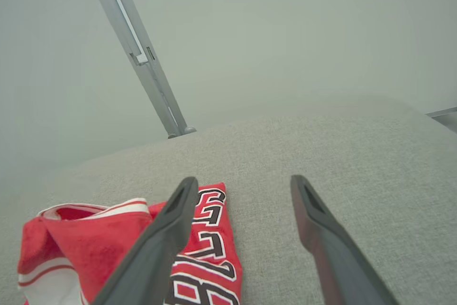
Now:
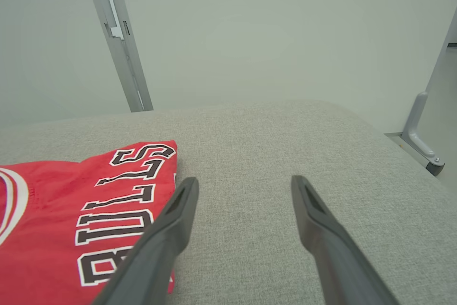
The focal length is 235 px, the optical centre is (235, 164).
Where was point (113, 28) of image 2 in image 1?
[138, 56]
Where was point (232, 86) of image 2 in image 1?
[261, 89]
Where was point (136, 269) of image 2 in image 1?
on the gripper
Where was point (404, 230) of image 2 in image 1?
out of view
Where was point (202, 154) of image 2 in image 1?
[242, 185]
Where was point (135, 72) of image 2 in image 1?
[165, 93]
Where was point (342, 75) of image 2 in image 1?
[381, 55]
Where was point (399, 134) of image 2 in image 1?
out of view
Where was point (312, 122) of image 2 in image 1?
[357, 127]
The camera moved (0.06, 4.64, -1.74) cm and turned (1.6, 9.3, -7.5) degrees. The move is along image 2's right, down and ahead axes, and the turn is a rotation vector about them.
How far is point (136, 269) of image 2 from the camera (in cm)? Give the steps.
Match in image 1: it moves with the camera, so can't triangulate
Estimated depth: about 6.4 cm
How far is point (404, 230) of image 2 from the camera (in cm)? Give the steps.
Match in image 1: out of view, so can't triangulate
Estimated depth: about 21.4 cm
